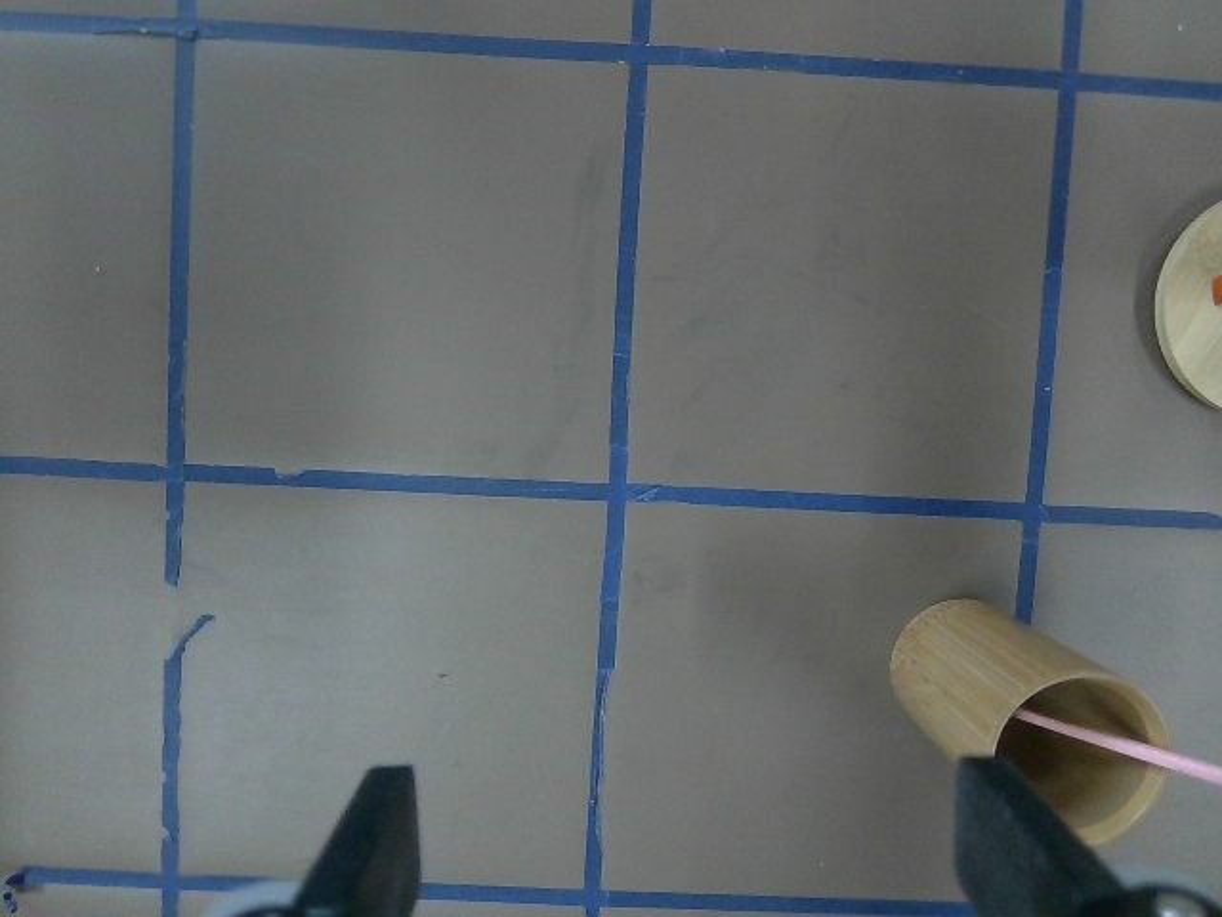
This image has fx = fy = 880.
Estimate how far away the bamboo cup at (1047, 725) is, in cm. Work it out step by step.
Physical span ~ 14.5 cm
Opposite edges: (900, 635), (1157, 792)
Span in pixels = sqrt((1157 - 900)**2 + (792 - 635)**2) = 301 px
Depth = focal length * physical span / span in pixels = 880 * 14.5 / 301 = 42.4 cm
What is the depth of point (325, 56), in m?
0.47
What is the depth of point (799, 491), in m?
0.50
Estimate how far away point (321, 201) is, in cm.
48.0
